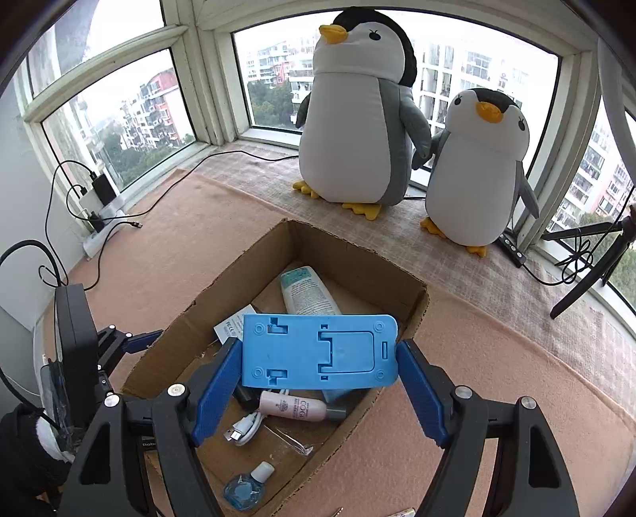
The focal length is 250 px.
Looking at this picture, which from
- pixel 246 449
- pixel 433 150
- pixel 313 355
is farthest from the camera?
pixel 433 150

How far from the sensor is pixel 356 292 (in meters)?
0.259

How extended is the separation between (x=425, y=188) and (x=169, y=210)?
0.470 metres

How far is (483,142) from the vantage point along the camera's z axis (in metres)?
0.188

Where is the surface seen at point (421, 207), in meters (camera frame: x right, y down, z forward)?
(0.160, -0.108, 0.351)

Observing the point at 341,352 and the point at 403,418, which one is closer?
the point at 341,352

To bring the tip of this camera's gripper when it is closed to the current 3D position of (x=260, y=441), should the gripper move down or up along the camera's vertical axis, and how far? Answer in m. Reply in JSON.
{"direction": "down", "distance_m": 0.110}

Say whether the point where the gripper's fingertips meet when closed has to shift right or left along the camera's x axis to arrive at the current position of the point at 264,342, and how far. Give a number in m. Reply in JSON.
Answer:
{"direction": "left", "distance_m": 0.027}

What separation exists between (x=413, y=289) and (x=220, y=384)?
17.3cm

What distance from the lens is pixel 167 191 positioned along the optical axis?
1.457 ft

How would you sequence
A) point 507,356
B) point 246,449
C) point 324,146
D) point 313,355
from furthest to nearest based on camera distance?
point 324,146 → point 507,356 → point 246,449 → point 313,355

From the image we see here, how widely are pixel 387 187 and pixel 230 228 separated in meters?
0.233

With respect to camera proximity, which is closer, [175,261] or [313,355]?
[313,355]

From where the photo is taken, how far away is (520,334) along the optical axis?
0.214m

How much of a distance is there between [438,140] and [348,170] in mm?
127

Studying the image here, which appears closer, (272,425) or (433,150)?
(272,425)

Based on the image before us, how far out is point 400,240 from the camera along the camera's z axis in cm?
31.3

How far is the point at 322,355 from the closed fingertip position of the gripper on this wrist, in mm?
20

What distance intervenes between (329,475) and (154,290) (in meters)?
0.313

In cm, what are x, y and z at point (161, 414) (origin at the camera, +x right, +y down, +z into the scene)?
(-5.0, 4.4, 5.6)

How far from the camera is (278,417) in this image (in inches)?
7.53

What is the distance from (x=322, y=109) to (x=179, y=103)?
0.462m

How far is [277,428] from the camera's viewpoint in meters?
0.186

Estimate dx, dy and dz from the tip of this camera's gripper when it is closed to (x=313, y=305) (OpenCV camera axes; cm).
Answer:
(-0.6, -0.9, 9.4)

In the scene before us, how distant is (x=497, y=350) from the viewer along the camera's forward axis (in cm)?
21.0

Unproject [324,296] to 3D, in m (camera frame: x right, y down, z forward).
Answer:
(0.005, 0.019, 0.232)

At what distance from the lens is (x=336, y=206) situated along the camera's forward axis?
360mm
